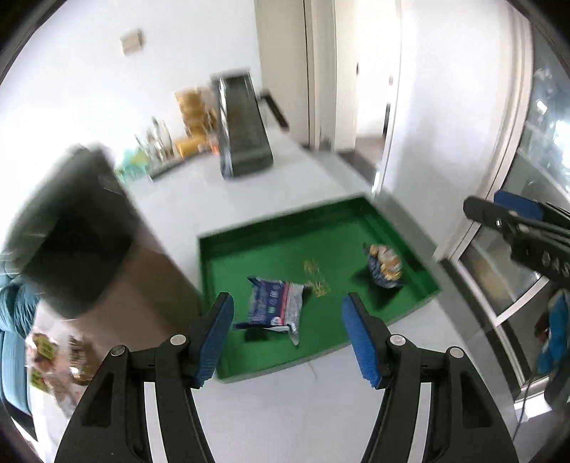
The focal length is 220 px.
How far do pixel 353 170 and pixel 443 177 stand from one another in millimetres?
1100

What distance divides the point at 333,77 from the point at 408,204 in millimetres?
1408

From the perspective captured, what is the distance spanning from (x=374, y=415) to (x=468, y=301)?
53.04 inches

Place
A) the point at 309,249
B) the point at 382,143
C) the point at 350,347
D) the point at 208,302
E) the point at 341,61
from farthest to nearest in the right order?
the point at 382,143 > the point at 341,61 > the point at 309,249 > the point at 208,302 > the point at 350,347

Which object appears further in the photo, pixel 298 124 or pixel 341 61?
pixel 298 124

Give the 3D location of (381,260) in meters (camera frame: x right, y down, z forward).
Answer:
(0.129, 0.028, 0.277)

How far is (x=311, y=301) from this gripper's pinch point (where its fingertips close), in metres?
0.163

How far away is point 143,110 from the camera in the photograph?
2.011 feet

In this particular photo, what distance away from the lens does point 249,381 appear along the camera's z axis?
215 millimetres

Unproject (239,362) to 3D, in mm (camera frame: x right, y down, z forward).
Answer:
(-56, 147, 229)

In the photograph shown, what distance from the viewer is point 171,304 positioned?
0.630 ft

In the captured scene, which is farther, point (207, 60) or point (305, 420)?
point (207, 60)

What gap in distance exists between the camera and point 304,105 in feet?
6.772

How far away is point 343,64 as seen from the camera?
156.0 cm

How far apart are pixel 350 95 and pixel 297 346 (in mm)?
2357

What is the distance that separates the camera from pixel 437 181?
105.5cm

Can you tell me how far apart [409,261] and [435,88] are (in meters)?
1.164

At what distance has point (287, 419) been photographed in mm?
181

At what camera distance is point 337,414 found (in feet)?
0.595

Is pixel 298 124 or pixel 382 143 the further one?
pixel 382 143

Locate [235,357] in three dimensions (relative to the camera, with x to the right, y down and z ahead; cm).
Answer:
(-6.2, 14.3, 23.3)

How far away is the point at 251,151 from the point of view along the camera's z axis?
489 mm

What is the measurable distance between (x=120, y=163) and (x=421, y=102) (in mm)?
1500

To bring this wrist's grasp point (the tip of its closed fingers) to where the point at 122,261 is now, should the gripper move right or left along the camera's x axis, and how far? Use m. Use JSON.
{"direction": "left", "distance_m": 0.124}

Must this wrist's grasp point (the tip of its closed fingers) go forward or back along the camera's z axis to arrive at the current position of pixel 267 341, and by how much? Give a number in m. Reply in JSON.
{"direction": "forward", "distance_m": 0.117}

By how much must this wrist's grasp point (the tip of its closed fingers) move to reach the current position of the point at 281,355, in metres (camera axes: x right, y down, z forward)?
(-0.005, 0.103, 0.103)

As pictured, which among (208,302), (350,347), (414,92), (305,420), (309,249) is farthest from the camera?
(414,92)
